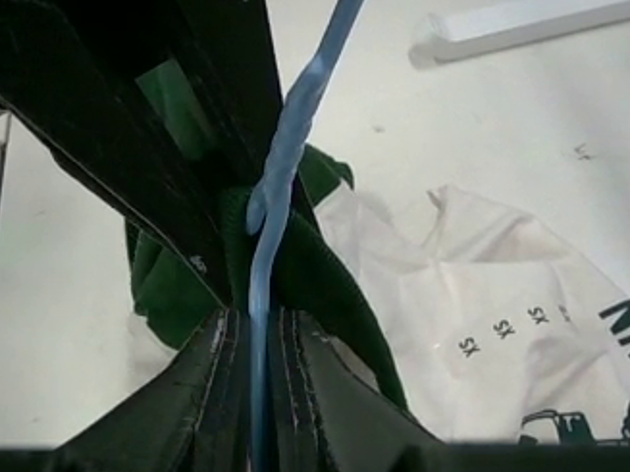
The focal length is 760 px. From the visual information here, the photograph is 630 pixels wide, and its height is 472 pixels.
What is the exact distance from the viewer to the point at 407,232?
1.610ft

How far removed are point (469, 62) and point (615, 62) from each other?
10.1cm

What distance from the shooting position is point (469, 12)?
1.890ft

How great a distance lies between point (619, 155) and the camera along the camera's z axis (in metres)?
0.504

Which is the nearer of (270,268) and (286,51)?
(270,268)

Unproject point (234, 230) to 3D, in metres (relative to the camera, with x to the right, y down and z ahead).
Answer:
(-0.016, -0.001, 0.149)

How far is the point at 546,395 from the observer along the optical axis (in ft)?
1.357

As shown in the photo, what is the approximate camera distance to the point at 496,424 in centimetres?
40.8

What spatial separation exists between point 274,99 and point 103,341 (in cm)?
36.0

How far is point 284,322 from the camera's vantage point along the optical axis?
13.3 centimetres

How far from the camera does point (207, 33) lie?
0.138 metres

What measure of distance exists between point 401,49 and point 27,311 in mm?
339

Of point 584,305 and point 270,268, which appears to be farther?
point 584,305

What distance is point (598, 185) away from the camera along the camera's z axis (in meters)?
0.492

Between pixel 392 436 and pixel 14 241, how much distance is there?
1.659 ft

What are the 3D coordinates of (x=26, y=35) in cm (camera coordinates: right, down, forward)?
(-4.9, -3.4, 12.4)

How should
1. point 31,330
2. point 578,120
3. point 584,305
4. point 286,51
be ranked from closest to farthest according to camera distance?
point 584,305
point 31,330
point 578,120
point 286,51

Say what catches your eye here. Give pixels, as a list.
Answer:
- hanger (326, 79)
